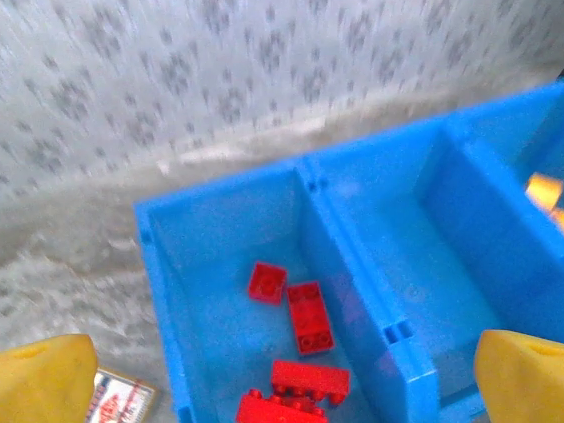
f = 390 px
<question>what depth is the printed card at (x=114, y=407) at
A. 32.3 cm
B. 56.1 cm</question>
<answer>A.</answer>
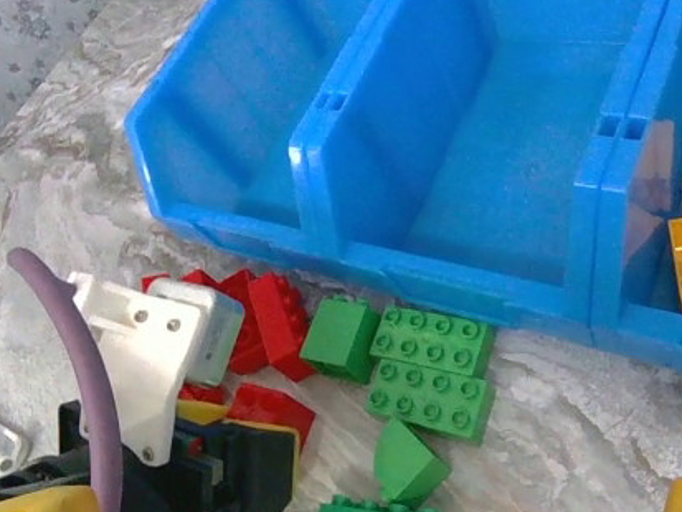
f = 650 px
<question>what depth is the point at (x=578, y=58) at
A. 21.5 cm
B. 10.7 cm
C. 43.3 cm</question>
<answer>C.</answer>
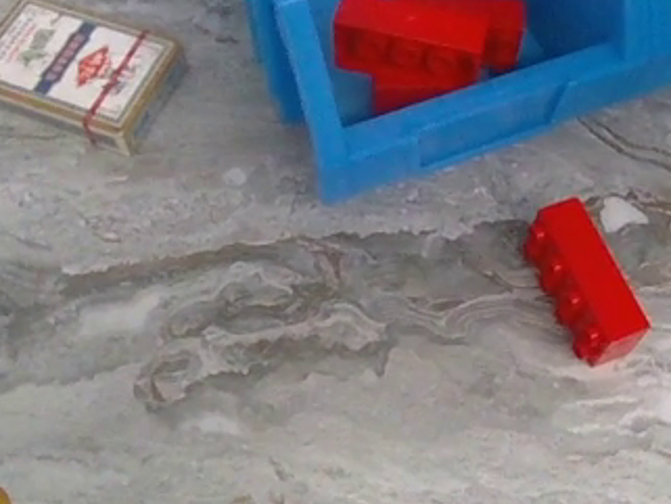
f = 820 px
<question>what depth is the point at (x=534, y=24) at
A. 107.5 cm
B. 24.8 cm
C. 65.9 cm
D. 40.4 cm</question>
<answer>D.</answer>
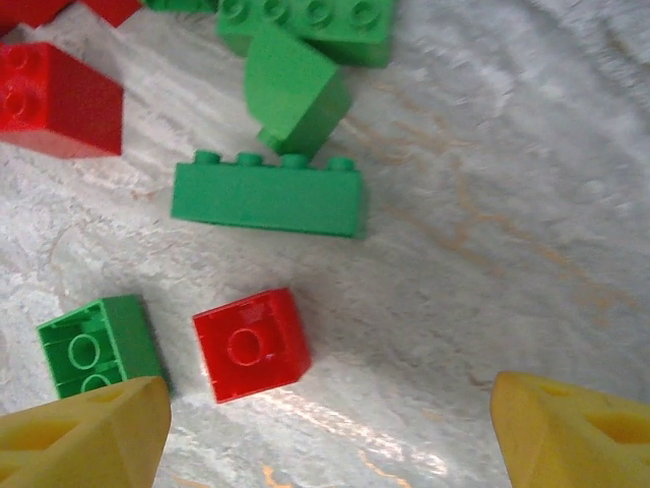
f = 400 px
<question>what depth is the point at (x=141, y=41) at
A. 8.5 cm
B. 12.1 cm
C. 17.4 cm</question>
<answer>C.</answer>
